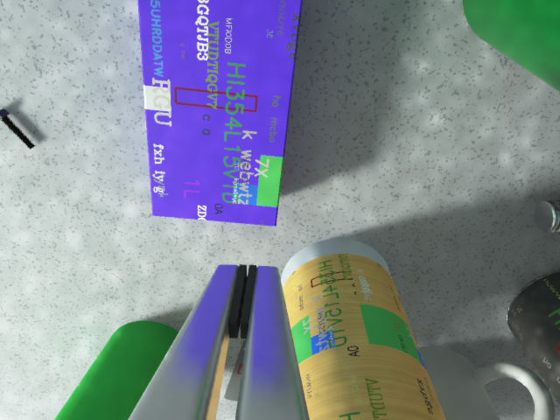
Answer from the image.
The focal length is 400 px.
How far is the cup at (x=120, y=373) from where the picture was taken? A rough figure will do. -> ~23 centimeters
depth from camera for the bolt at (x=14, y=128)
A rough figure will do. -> ~20 centimeters
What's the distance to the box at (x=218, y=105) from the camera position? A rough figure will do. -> ~17 centimeters
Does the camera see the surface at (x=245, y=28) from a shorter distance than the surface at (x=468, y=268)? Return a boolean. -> True
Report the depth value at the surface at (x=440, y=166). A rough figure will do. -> ~21 centimeters
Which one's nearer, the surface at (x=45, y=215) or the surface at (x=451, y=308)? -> The surface at (x=45, y=215)
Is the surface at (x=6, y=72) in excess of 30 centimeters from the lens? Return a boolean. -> False
